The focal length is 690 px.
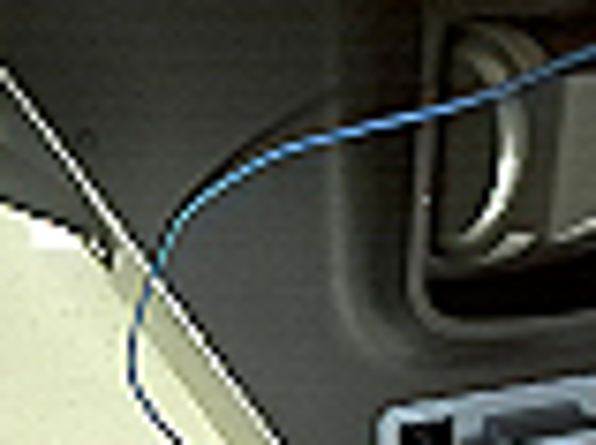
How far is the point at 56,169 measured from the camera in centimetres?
35.4

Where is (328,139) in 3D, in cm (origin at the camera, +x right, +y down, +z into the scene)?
(1.4, -4.2, 36.2)

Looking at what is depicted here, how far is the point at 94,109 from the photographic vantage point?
14.04 inches

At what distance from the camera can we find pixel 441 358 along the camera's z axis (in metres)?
0.443

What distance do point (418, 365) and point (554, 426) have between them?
0.105 meters

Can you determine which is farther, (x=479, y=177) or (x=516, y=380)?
(x=516, y=380)

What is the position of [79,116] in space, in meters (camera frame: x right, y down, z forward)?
(-0.116, -0.056, 0.354)

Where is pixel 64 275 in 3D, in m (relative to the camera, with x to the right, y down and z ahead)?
(-0.233, 0.052, 0.655)

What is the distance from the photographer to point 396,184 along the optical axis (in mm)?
393

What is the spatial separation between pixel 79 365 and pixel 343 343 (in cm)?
37.1

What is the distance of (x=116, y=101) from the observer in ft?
1.183

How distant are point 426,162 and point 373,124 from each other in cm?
4.0

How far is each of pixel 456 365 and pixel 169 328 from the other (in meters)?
0.182

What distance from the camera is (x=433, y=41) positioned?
377 mm

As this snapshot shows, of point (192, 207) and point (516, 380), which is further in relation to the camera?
point (516, 380)

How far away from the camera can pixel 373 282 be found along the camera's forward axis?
0.412 metres

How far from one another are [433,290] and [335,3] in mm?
188

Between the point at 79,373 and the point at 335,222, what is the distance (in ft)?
1.318

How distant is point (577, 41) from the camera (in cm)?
38.2

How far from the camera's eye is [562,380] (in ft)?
1.592

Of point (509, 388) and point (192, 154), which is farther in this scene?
point (509, 388)
